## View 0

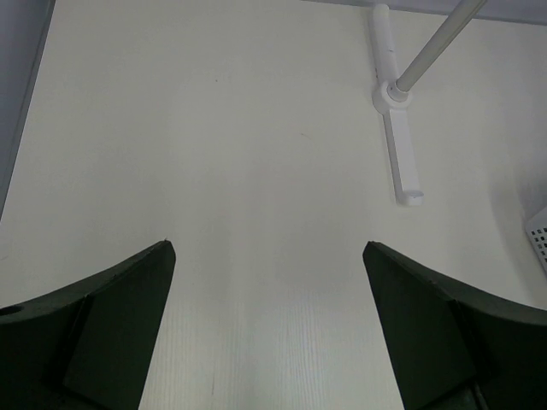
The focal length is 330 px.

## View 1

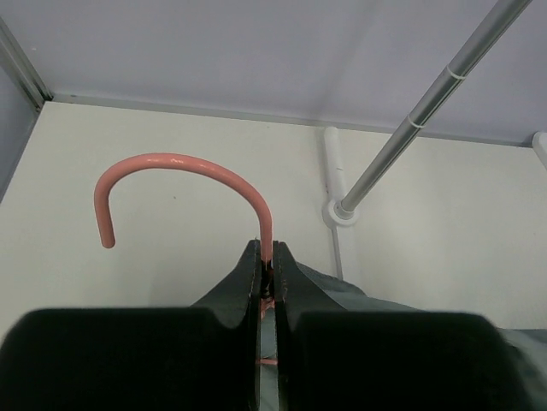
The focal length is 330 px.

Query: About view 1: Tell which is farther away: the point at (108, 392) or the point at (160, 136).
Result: The more distant is the point at (160, 136).
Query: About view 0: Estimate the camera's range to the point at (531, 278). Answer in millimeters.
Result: I'd say 487 millimetres.
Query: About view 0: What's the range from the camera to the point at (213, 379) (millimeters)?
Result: Its depth is about 400 millimetres.
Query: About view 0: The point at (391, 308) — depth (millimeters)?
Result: The point at (391, 308) sits about 122 millimetres away.
